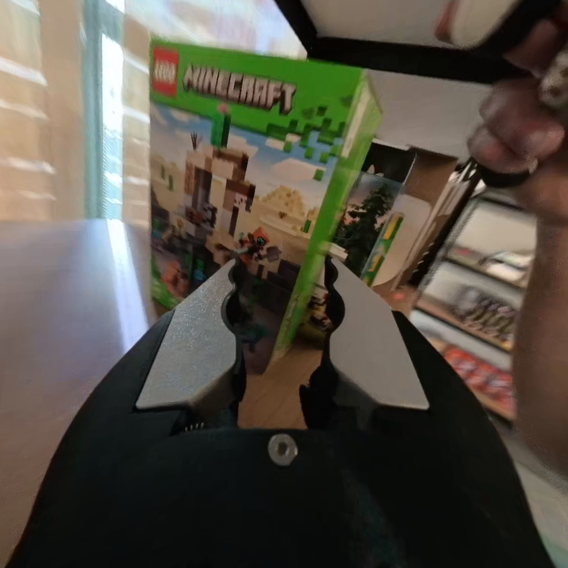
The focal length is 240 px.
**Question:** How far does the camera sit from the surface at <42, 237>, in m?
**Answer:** Roughly 0.362 meters.

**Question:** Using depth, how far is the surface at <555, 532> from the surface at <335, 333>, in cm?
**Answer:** Best guess: 256.2 centimeters.

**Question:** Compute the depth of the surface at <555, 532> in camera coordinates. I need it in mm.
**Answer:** The depth is 1427 millimeters.

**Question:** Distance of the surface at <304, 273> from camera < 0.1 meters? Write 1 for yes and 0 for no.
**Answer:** 0

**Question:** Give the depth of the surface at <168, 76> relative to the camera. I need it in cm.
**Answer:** It's 19.8 centimeters away.

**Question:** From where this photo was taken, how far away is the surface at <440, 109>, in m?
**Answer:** Depth: 0.861 meters.

